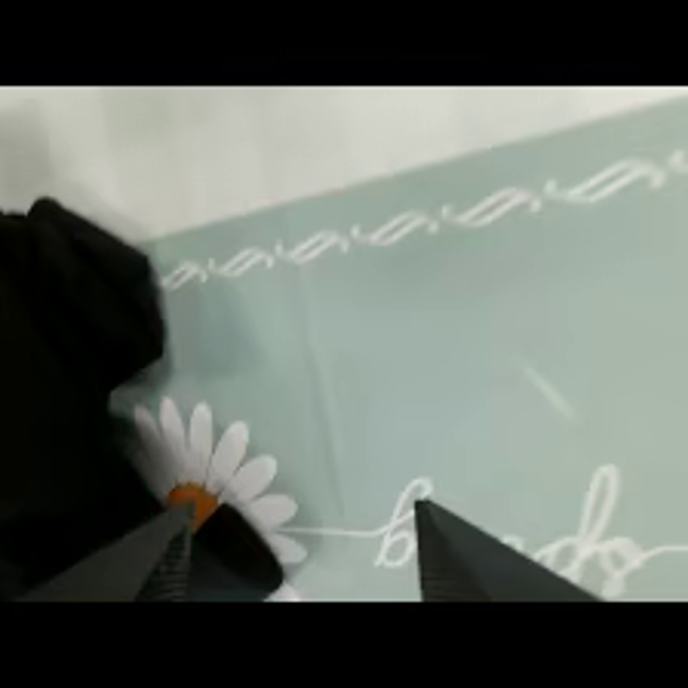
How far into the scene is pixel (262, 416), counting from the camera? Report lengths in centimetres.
30.4 cm.

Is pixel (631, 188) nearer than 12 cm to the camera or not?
No.

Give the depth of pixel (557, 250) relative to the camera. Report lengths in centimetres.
22.1 cm.

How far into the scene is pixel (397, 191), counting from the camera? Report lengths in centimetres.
24.7 cm.

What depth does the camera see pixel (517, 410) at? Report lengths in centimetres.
24.0 cm.

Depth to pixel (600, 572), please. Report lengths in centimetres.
23.6 cm.

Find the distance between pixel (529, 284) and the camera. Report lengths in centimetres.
22.8 cm.

